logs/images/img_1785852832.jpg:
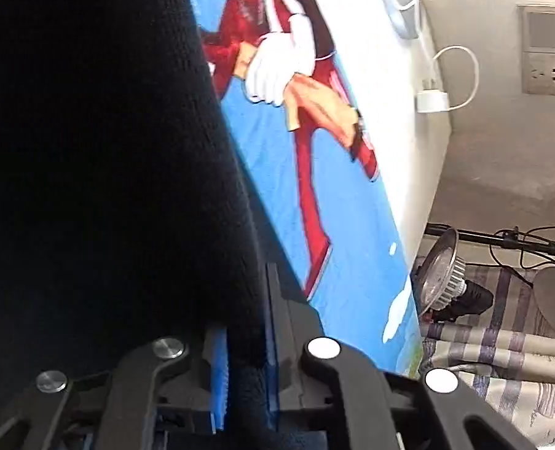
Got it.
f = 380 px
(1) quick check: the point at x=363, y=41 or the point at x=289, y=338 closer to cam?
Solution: The point at x=289, y=338
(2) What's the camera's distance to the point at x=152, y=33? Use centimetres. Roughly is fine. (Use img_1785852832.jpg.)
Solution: 7 centimetres
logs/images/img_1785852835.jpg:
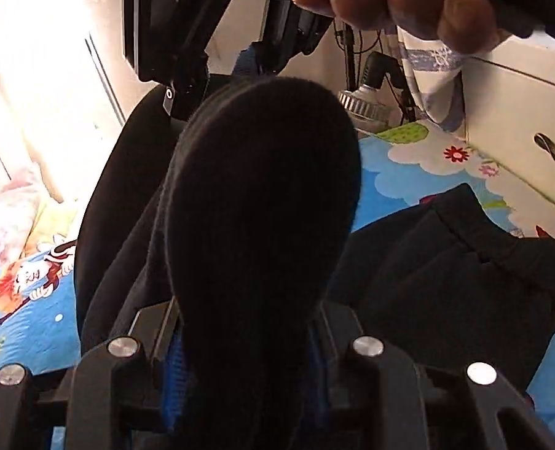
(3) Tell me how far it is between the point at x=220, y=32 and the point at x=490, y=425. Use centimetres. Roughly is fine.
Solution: 91 centimetres
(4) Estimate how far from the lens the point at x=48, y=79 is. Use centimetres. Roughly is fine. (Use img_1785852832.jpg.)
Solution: 8 centimetres
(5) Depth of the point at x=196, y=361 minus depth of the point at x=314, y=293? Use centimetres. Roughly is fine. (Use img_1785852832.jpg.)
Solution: -16 centimetres
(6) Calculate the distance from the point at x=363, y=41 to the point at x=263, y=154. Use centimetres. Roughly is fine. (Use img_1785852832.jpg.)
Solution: 22 centimetres
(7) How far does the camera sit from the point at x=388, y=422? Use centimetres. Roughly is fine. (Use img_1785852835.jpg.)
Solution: 6 centimetres
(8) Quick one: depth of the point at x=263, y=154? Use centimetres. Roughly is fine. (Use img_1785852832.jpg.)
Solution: 18 centimetres
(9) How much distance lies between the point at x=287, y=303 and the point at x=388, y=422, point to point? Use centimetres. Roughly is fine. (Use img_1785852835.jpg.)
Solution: 4 centimetres
